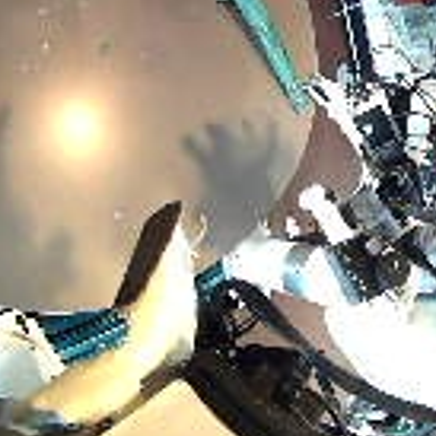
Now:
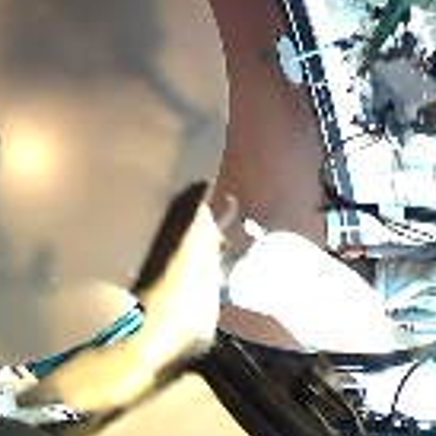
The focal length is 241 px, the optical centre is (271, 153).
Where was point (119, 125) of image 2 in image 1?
[225, 84]
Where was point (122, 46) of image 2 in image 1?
[237, 14]
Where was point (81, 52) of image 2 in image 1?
[202, 6]
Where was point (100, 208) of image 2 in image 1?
[191, 158]
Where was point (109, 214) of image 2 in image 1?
[198, 168]
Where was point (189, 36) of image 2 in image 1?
[290, 27]
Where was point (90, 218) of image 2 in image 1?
[179, 164]
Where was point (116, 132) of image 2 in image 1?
[221, 89]
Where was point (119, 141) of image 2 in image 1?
[222, 99]
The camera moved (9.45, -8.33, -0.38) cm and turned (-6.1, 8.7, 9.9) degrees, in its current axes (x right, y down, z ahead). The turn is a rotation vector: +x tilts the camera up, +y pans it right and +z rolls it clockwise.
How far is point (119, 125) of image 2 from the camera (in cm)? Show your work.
Same point in image 1: (225, 84)
Lens distortion: too large to triangulate
Depth: about 34.2 cm
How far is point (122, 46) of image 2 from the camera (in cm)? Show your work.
Same point in image 1: (237, 14)
Lens distortion: too large to triangulate
Depth: about 35.2 cm
